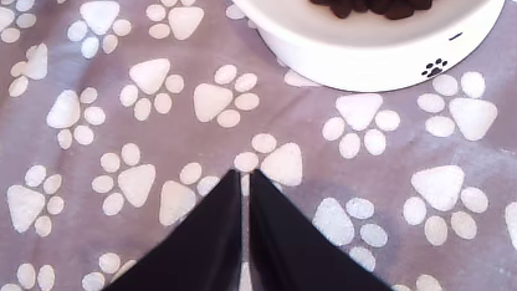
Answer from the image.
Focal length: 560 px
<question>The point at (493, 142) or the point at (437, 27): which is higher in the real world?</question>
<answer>the point at (437, 27)</answer>
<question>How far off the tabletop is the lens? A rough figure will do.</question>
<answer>about 0.25 metres</answer>
